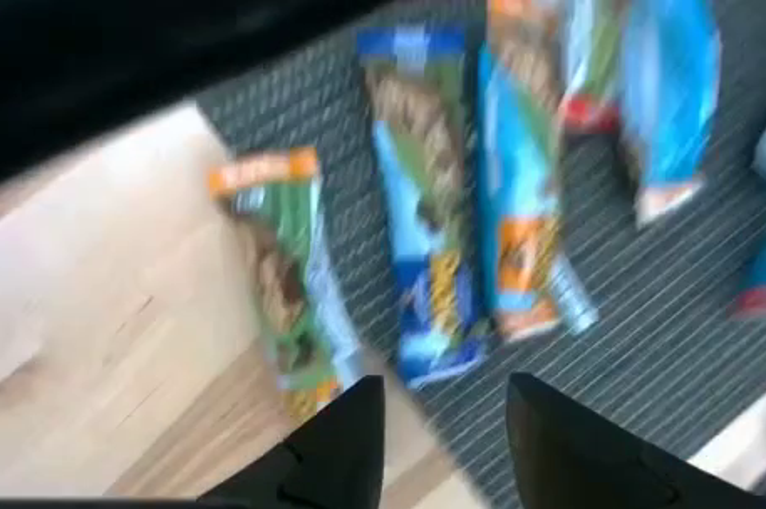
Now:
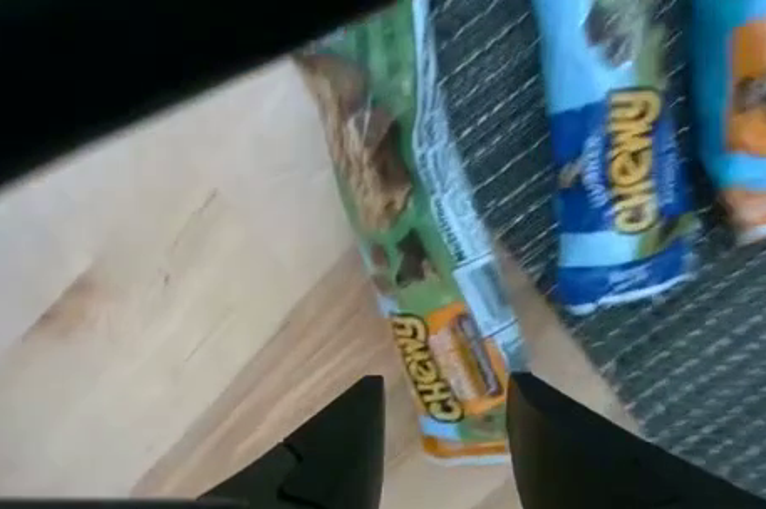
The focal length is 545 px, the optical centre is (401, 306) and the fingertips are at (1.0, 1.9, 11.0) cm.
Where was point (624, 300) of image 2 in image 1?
[440, 376]
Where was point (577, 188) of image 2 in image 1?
[413, 304]
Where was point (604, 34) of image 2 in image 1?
[426, 216]
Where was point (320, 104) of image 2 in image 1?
[243, 247]
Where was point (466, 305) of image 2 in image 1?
[339, 381]
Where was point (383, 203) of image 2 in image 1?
[285, 314]
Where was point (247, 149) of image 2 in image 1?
[180, 270]
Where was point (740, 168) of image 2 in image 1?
[505, 297]
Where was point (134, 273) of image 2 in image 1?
[78, 357]
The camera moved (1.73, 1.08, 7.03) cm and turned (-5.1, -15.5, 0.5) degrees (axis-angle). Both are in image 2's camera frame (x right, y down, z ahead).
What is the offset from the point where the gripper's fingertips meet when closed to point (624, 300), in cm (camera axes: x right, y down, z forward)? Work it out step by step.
Match in image 1: (440, 376)
Lens distortion: small
With the camera's turn undone = (440, 376) rotated by (5.1, 15.5, -0.5) degrees = (595, 328)
Disparity in x = 595 - 624 = -29 px
Pixels from centre = 595 - 401 = 194 px
Depth = (focal length · move right - pixels from centre · move ahead) / disparity = (545 · 1.73 - 194 · 7.03) / (-29) = (942.85 - 1363.82) / (-29) = -420.97 / (-29) = 14.5 cm
Right of the camera = (x - centre x) · depth / focal length = (624 - 401) · 14.5 / 545 = 5.9 cm
Down from the camera = (y - centre y) · depth / focal length = (300 - 306) · 14.5 / 545 = -0.2 cm
From the fingertips = (right, down, depth) - fingertips = (5.9, -0.2, 14.5) - (1.0, 1.9, 11.0) = (4.9, -2.1, 3.5) cm
Would the fingertips close on that exact spot? no
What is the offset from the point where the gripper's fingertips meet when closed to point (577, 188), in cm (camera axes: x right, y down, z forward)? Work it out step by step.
Match in image 1: (413, 304)
Lens distortion: small
With the camera's turn undone = (413, 304) rotated by (5.1, 15.5, -0.5) degrees = (565, 253)
Disparity in y = 253 - 188 = 65 px
Pixels from centre = 253 - 306 = -53 px
Depth = (focal length · move down - pixels from centre · move ahead) / disparity = (545 · 1.08 - (-53) · 7.03) / 65 = (588.6 - (-372.59)) / 65 = 961.19 / 65 = 14.8 cm
Right of the camera = (x - centre x) · depth / focal length = (577 - 401) · 14.8 / 545 = 4.8 cm
Down from the camera = (y - centre y) · depth / focal length = (188 - 306) · 14.8 / 545 = -3.2 cm
From the fingertips = (right, down, depth) - fingertips = (4.8, -3.2, 14.8) - (1.0, 1.9, 11.0) = (3.8, -5.1, 3.8) cm
Would the fingertips close on that exact spot? no
